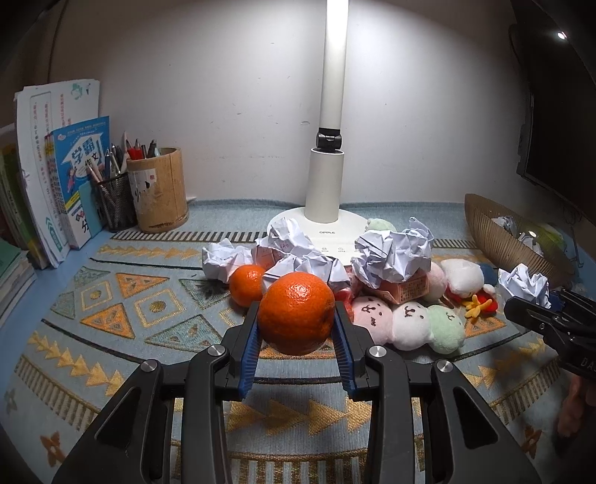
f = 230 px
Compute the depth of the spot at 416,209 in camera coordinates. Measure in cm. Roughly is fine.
54 centimeters

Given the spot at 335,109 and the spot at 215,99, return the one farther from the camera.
The spot at 215,99

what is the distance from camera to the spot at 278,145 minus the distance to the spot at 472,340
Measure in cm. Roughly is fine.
23 centimeters

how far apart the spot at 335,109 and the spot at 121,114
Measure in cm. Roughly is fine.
51 centimeters

